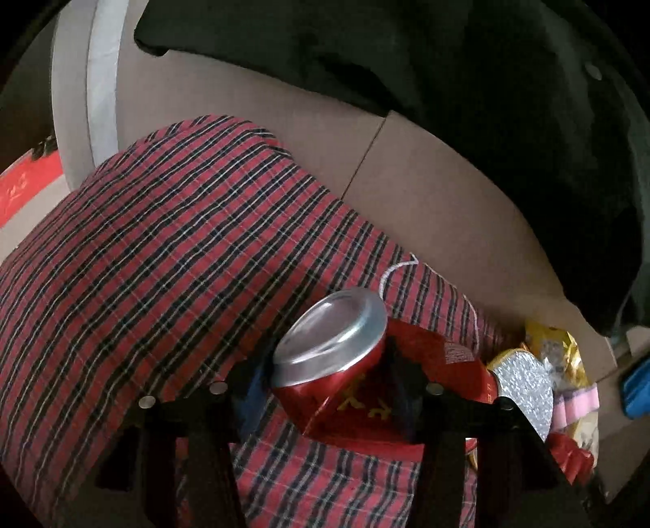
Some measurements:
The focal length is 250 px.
more distant of the spot at (200, 357) / the spot at (469, 137): the spot at (469, 137)
camera depth of the spot at (340, 307): 104 millimetres
the spot at (317, 339) depth estimate: 93 millimetres
3D dist the spot at (469, 137) to the spot at (374, 344): 147 millimetres
the spot at (488, 246) range from camera: 175 millimetres
3D dist the spot at (340, 307) to the spot at (200, 357): 72 millimetres
measured depth of the spot at (382, 128): 161 millimetres
the spot at (374, 344) depth estimate: 90 millimetres
